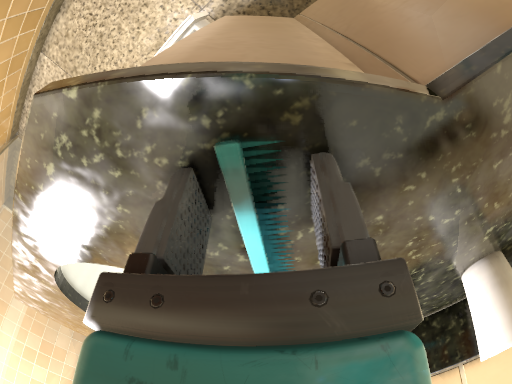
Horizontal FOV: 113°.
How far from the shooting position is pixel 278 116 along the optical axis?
0.351 ft

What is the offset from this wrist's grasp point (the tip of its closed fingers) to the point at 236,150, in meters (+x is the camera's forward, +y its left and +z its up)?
(-0.017, 0.009, 0.017)

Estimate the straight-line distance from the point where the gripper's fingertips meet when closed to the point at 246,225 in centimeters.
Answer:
2.8

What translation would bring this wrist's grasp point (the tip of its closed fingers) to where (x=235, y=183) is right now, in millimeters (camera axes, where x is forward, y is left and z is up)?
(-4, 10, 3)

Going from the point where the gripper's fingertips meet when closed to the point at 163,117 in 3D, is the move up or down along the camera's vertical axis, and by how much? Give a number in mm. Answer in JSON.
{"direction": "up", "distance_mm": 32}

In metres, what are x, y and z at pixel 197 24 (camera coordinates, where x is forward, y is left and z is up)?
(0.542, 0.145, 0.415)

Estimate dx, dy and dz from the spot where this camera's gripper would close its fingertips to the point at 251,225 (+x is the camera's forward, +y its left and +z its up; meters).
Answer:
(0.018, 0.003, -0.020)

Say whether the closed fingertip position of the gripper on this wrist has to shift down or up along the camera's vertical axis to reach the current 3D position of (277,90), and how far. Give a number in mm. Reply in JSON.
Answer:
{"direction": "up", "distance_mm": 40}

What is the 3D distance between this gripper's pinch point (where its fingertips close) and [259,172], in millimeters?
9

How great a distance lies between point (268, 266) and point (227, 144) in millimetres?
104

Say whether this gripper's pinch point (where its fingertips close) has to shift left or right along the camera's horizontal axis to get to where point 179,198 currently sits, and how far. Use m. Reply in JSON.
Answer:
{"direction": "left", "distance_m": 0.032}

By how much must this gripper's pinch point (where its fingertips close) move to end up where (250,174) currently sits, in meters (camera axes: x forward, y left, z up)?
(-0.002, 0.003, 0.008)

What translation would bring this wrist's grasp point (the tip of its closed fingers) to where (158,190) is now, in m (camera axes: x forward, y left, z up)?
(0.006, 0.054, 0.000)

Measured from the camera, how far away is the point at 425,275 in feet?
0.68

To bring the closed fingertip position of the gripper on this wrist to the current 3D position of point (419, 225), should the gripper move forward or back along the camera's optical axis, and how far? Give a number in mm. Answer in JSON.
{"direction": "forward", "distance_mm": 23}

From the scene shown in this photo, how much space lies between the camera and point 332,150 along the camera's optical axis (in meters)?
0.12

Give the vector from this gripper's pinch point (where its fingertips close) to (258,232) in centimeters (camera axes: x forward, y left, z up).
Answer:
(2.2, -0.1, -2.5)

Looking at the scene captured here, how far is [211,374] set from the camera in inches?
1.86
